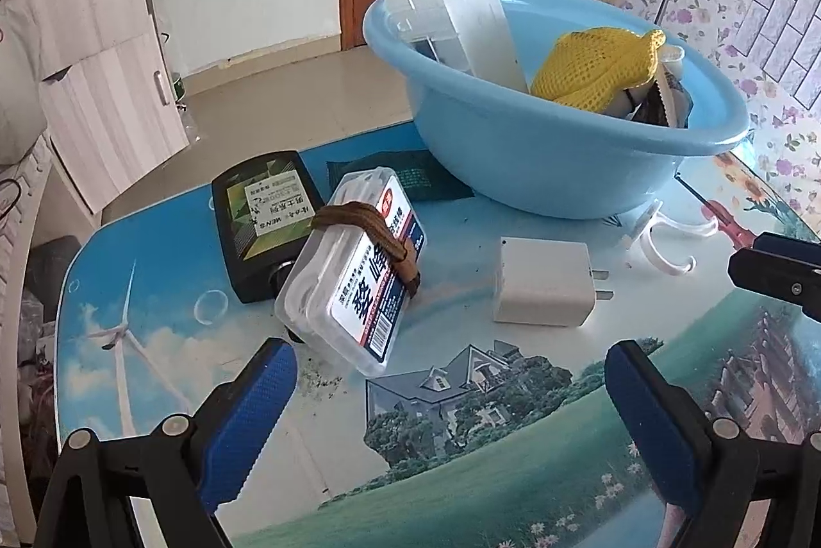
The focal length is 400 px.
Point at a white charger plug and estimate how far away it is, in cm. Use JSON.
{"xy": [543, 283], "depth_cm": 17.0}
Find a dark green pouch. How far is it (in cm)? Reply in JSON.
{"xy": [422, 181], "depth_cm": 23.3}
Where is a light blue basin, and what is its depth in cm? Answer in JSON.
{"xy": [550, 162], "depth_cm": 17.8}
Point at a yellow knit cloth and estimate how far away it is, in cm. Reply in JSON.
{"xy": [595, 72], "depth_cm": 19.1}
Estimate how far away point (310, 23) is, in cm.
135.1
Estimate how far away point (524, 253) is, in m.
0.18
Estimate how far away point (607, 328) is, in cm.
18.4
